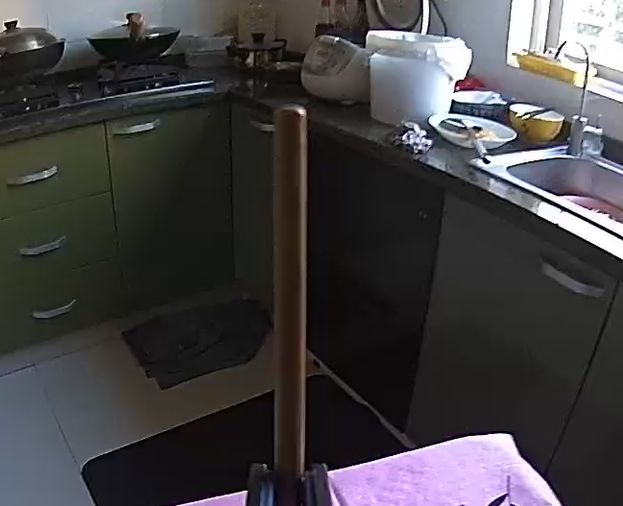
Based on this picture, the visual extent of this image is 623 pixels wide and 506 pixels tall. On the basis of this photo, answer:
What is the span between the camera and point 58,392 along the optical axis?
1662mm

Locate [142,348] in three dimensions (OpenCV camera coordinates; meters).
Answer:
(-0.550, 0.302, 1.851)

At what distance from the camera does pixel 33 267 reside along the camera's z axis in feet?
5.330

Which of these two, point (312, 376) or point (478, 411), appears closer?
point (478, 411)

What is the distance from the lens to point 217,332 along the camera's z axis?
1.937 meters

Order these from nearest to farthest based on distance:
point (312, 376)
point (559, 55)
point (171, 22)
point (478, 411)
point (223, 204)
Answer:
1. point (478, 411)
2. point (559, 55)
3. point (312, 376)
4. point (223, 204)
5. point (171, 22)

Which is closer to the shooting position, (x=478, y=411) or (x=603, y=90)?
(x=478, y=411)

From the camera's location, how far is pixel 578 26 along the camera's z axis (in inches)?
58.48

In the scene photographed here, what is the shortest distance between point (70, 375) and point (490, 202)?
4.513 feet

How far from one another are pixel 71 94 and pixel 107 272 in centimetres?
57.1

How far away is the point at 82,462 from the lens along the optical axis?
1417mm

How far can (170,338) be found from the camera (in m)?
1.898

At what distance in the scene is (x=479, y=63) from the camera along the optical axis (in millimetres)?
1644

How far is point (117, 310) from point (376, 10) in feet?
4.128

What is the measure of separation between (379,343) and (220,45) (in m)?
1.279

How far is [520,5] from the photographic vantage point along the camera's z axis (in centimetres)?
151.0

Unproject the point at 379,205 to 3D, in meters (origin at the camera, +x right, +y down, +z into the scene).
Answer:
(0.153, -0.107, 1.324)

